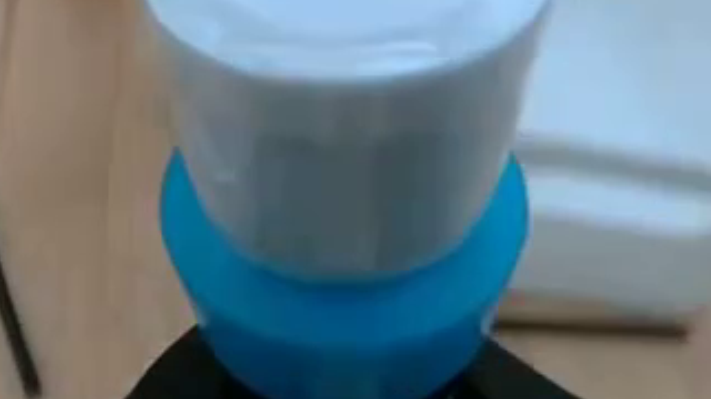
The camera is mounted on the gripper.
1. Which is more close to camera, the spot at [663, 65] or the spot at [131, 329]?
The spot at [131, 329].
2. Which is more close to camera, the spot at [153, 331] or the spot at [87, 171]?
The spot at [153, 331].
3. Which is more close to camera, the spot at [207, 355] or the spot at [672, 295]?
The spot at [207, 355].
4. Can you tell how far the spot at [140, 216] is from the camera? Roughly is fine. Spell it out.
Twenty-seven centimetres.
